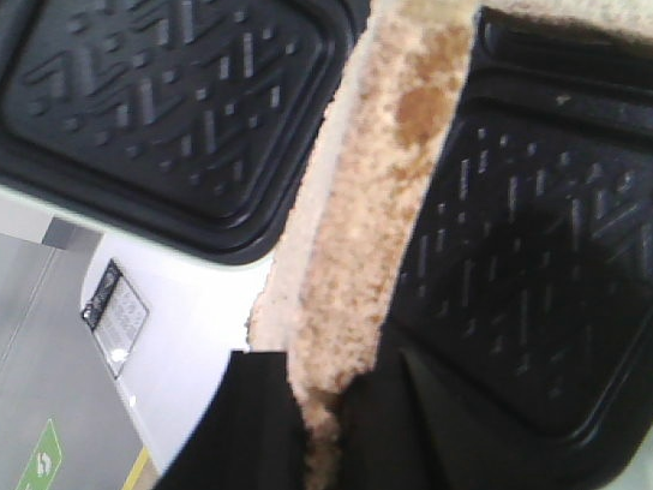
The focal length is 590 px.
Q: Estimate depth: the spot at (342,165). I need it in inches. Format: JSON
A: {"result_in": 4}
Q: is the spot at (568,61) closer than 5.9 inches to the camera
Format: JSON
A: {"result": false}
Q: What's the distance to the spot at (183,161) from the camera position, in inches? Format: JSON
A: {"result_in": 10}
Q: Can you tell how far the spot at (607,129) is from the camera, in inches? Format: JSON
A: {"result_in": 8}
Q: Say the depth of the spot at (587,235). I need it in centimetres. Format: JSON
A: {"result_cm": 19}
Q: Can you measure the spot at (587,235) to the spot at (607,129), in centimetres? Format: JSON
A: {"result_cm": 4}
